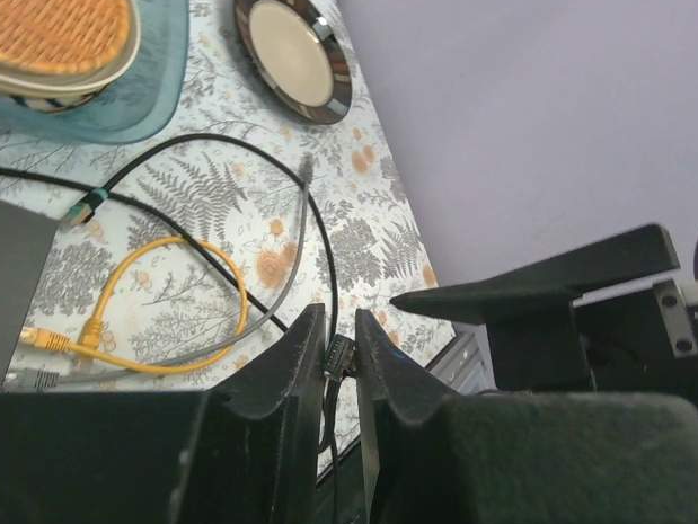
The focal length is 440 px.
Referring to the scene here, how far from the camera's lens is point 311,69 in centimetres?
65.7

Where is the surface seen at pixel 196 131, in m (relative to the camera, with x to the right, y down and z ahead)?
(-0.167, -0.143, 0.481)

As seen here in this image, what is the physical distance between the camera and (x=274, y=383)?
0.082 meters

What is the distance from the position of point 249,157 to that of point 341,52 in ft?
0.943

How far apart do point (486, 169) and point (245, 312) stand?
504 millimetres

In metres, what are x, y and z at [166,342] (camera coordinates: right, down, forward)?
(-0.165, 0.072, 0.396)

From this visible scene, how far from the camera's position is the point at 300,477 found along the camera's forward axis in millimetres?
72

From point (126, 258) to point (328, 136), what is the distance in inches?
14.83

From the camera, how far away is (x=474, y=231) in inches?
31.34

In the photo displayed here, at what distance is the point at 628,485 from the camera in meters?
0.030

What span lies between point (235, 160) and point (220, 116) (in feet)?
0.176

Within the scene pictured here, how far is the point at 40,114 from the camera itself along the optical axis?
0.971ft

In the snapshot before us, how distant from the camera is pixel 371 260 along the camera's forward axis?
67.2cm

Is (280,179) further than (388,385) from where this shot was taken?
Yes

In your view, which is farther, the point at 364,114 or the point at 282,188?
the point at 364,114

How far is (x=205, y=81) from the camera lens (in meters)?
0.507

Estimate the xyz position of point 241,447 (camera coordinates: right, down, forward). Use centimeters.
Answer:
(-1.1, 1.9, 4.5)

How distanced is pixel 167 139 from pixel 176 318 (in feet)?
0.605

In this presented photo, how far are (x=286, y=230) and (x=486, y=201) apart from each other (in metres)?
0.391

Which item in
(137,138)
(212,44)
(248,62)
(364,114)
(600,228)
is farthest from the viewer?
(364,114)

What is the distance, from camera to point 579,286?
200mm

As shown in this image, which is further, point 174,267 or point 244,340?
point 244,340

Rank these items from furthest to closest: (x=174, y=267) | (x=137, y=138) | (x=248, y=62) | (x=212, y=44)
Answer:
(x=248, y=62)
(x=212, y=44)
(x=174, y=267)
(x=137, y=138)
